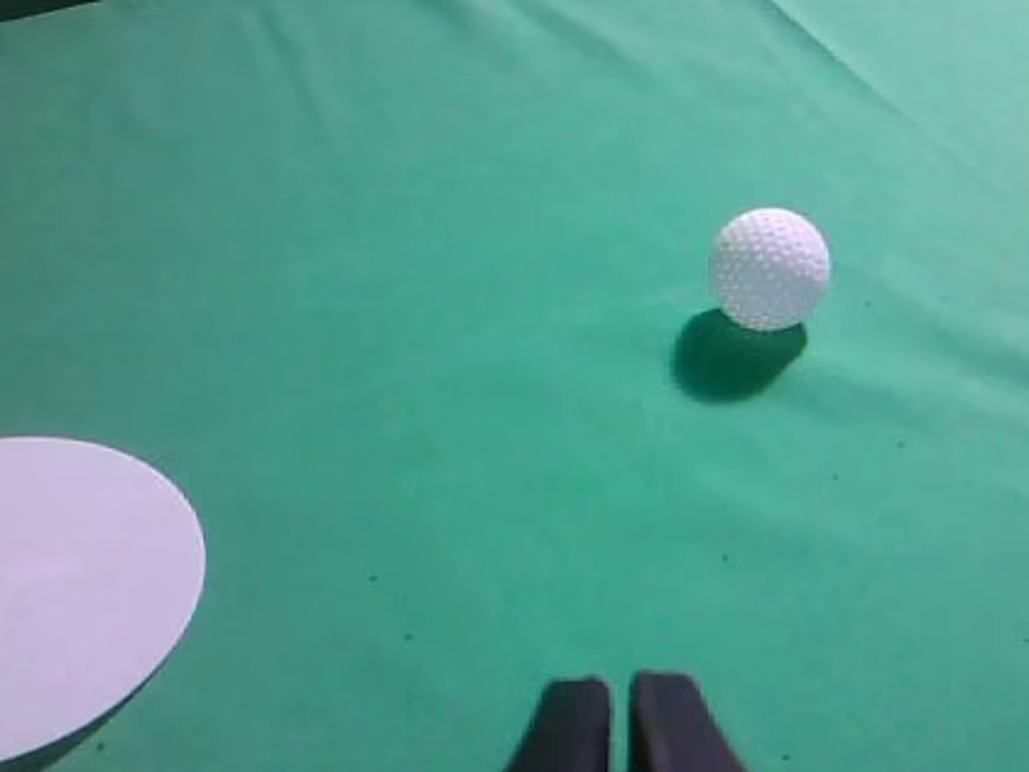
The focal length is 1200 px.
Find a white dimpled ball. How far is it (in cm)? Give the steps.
Pixel: (768, 253)
Opposite edges: (770, 209), (770, 329)
Apparent span = 329 - 209 = 120 px
Real span ≈ 3.8 cm
Depth = focal length * real span / apparent span = 1200 * 3.8 / 120 = 38.0 cm
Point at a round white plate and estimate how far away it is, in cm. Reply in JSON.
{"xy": [11, 584], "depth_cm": 33.9}
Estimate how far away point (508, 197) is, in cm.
47.5
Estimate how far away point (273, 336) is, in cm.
42.2
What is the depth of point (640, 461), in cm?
36.7
